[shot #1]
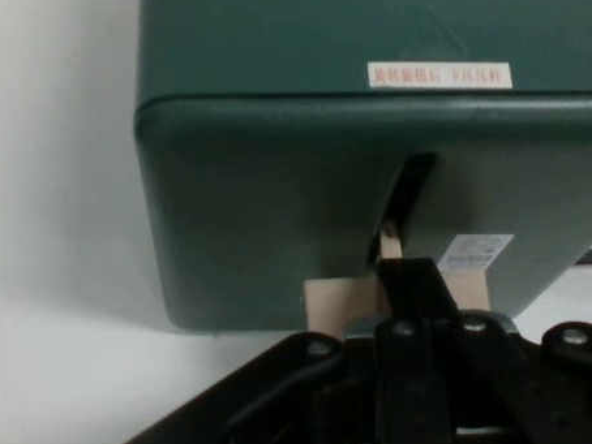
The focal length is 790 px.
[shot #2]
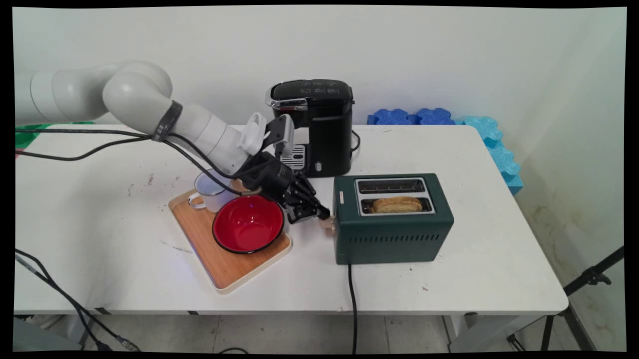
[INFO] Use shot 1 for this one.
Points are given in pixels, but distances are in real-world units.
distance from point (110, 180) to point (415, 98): 20.1 centimetres
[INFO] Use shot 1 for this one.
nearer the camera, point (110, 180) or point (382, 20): point (382, 20)
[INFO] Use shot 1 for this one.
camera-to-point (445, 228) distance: 22.8 centimetres
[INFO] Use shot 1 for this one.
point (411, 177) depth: 20.5 centimetres
